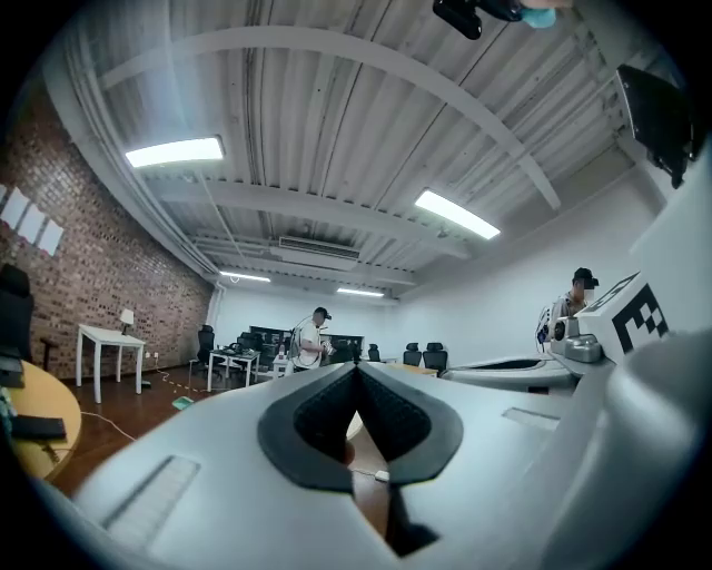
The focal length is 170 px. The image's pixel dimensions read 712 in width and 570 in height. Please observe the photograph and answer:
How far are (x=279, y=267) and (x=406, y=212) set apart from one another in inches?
136.87

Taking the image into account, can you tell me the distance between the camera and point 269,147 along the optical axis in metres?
1.378

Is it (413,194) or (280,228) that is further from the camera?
(280,228)

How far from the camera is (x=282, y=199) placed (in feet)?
6.170

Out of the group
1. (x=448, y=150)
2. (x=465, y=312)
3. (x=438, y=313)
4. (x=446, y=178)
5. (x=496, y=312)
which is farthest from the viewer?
(x=438, y=313)

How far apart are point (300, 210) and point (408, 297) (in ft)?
12.178

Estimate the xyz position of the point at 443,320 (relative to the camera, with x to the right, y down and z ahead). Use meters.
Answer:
(1.904, 0.863, 3.338)

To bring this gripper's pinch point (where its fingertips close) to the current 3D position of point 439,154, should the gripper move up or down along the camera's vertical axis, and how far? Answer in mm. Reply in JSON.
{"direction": "up", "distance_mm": 1362}

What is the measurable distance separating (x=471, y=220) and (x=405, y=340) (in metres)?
3.747

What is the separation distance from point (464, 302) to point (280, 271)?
4555 millimetres

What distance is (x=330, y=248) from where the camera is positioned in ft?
9.230

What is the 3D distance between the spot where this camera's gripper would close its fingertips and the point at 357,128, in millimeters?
1850

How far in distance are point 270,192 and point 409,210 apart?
189.6 cm

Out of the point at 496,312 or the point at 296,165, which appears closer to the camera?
the point at 296,165

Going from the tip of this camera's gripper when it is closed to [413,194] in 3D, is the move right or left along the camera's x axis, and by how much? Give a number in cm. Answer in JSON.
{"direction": "right", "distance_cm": 73.2}

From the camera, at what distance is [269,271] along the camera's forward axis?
4478mm

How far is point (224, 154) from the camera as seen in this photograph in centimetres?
87.7

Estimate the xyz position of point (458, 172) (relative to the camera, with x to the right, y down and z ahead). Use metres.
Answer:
(1.179, -1.238, 1.534)

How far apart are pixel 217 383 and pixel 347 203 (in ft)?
13.817

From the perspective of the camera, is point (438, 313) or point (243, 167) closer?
point (243, 167)

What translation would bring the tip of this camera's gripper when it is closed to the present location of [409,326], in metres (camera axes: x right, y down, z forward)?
(1.480, 1.218, 4.259)

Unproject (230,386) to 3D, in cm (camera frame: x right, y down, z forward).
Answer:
(-252.4, 216.2, 258.4)

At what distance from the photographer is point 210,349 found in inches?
121.65

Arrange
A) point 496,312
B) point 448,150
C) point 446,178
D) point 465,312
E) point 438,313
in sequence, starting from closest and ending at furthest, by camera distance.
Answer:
point 448,150 → point 446,178 → point 496,312 → point 465,312 → point 438,313

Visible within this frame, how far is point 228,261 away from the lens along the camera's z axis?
3837mm

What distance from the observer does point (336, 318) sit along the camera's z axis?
4.626 metres

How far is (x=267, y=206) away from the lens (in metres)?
1.821
